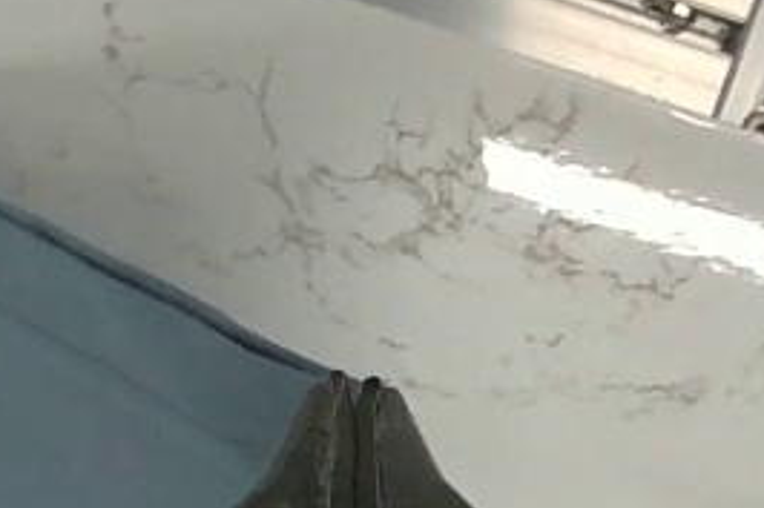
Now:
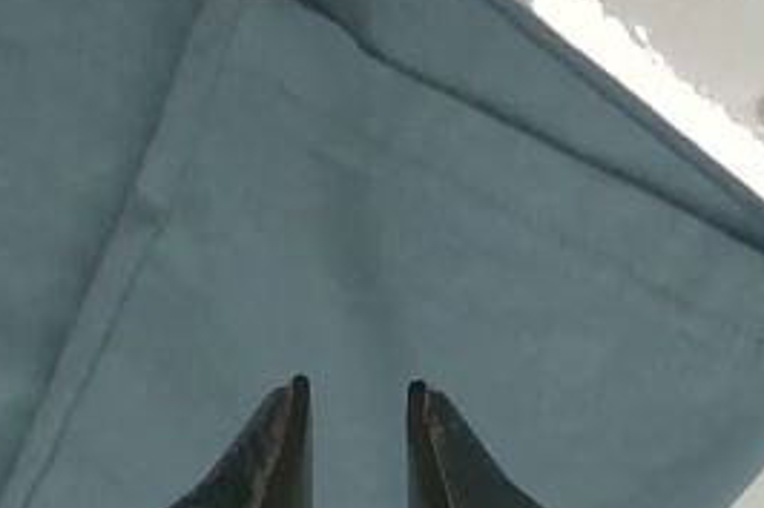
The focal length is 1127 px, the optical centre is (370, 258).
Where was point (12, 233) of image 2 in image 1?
out of view
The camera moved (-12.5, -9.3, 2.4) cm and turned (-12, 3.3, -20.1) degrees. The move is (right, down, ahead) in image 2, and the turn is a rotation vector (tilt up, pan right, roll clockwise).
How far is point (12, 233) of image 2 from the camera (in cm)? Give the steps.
Match in image 1: out of view, so can't triangulate
Depth by eye ≈ 24.0 cm
